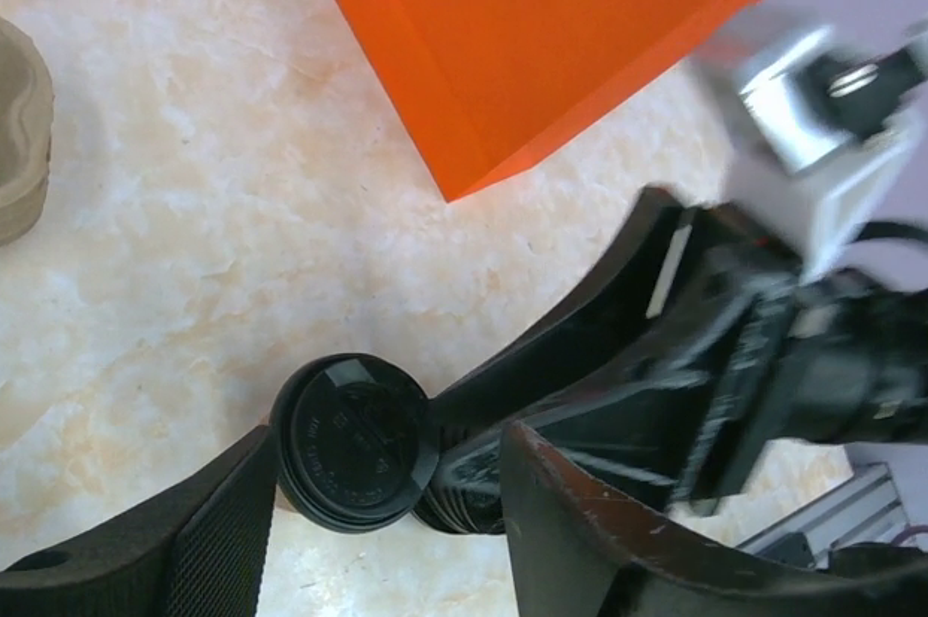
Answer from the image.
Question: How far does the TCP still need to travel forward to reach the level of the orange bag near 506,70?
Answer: 33.2 centimetres from the fingertips.

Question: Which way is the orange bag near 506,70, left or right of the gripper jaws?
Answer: Right, that's it.

